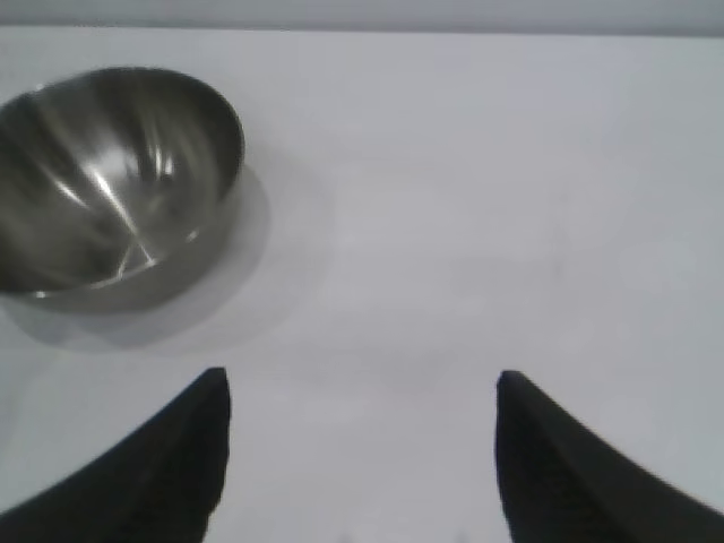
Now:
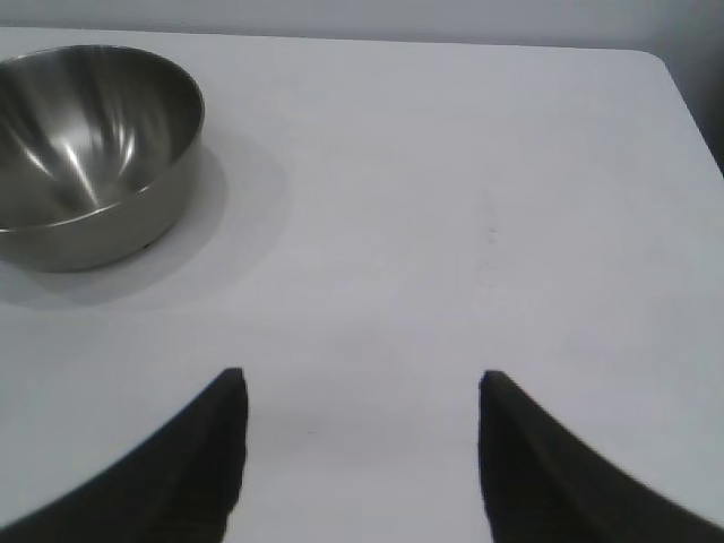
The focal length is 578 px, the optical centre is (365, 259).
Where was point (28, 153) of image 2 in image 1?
[59, 184]
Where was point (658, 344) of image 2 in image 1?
out of view
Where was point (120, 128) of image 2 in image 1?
[156, 151]
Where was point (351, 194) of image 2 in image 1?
[400, 228]
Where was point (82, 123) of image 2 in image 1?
[115, 149]
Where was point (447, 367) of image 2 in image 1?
hidden
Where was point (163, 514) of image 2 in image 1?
on the gripper
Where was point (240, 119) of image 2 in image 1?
[281, 134]
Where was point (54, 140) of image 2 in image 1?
[86, 169]
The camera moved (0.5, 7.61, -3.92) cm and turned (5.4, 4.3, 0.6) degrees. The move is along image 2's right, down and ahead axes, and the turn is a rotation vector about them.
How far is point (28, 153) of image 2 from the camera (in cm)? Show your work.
In image 1: (59, 184)
Lens distortion: small
With the camera's turn undone = (59, 184) rotated by (-5.4, -4.3, -0.6) degrees = (3, 240)
Disparity in y = 240 - 153 = 87 px
Pixels from centre = 240 - 259 = -19 px
Depth = (focal length * move down - pixels from centre * move ahead) / disparity = (578 * 7.61 - (-19) * (-3.92)) / 87 = (4398.58 - 74.48) / 87 = 4324.1 / 87 = 49.7 cm
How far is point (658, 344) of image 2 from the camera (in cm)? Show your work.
In image 1: out of view, so can't triangulate
Depth ~ 39.7 cm
